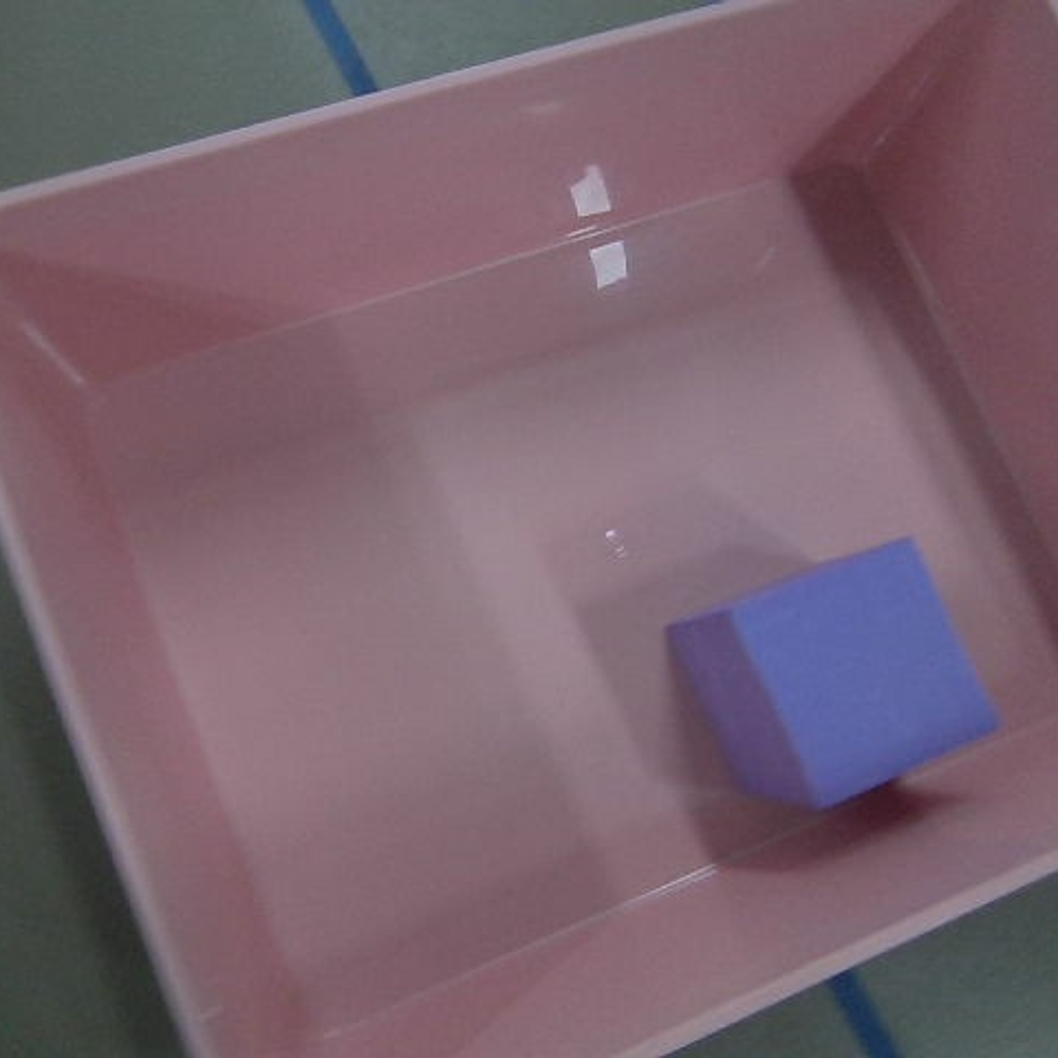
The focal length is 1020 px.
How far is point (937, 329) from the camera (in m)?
0.379
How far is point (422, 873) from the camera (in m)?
0.325
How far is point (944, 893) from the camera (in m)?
0.249
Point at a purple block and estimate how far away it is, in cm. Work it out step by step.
Location: (832, 677)
Edge pixels: (718, 732), (949, 622)
Size in the image = sqrt((949 - 718)^2 + (732 - 622)^2) = 256 px
Real size: about 7.8 cm
Distance from the camera = focal length * real size / size in the image = 1020 * 7.8 / 256 = 31.1 cm
